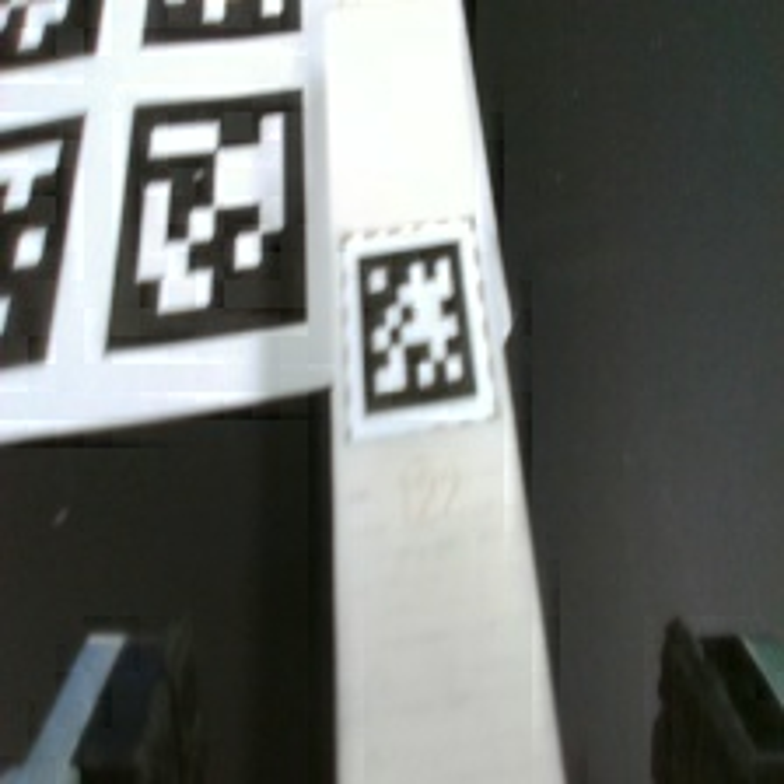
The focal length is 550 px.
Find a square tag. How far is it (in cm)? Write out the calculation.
Location: (414, 306)
Edges: (346, 337), (485, 320)
Size in the image = sqrt((485 - 346)^2 + (337 - 320)^2) = 140 px
True size: about 2.5 cm
Distance = focal length * true size / size in the image = 550 * 2.5 / 140 = 9.8 cm
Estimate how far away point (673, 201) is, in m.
0.150
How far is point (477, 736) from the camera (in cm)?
7.6
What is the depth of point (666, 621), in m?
0.112
